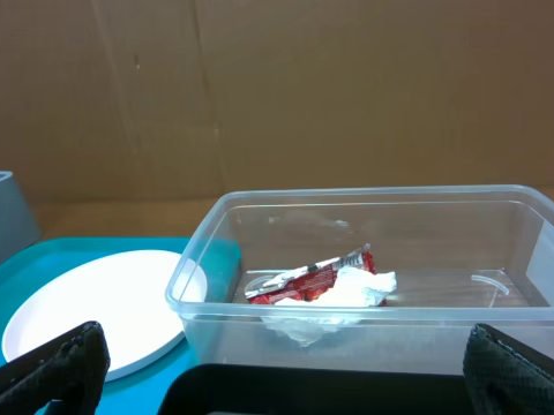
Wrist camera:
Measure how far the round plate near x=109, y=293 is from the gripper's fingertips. around 375 mm
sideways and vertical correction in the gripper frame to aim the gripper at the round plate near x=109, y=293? left 195 mm, then down 187 mm
